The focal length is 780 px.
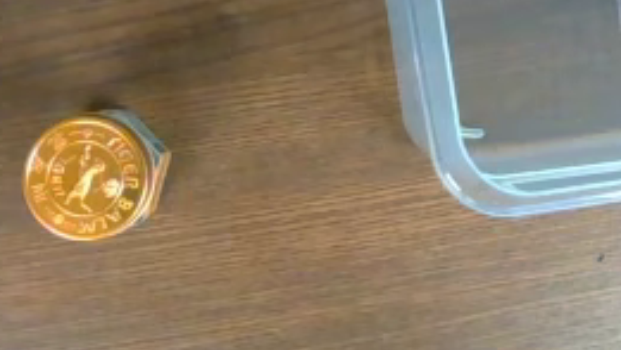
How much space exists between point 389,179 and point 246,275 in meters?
0.07

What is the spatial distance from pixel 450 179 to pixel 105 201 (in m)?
0.11

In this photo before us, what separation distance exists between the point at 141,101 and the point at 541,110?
6.06 inches

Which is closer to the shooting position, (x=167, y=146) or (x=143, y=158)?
(x=143, y=158)

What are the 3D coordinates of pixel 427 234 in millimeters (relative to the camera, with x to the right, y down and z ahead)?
(45, 22, 300)

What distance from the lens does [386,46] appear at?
0.29m

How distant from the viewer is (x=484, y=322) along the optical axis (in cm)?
30.4

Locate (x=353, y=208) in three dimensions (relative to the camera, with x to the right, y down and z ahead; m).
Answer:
(0.016, 0.012, 0.298)

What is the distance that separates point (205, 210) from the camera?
11.63 inches

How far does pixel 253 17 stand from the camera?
0.29 metres

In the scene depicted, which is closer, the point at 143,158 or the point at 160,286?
the point at 143,158

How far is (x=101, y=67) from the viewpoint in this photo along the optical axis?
290mm

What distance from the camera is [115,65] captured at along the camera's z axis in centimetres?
29.0

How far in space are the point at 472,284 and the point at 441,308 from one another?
15 mm

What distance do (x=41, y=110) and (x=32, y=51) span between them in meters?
0.02

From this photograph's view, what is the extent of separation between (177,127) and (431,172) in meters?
0.10

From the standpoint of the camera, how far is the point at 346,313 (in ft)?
0.99

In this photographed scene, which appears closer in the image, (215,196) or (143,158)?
(143,158)

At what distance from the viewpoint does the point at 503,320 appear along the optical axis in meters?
0.30

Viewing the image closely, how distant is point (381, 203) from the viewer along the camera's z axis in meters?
0.30

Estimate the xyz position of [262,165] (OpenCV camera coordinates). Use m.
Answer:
(-0.018, -0.004, 0.295)
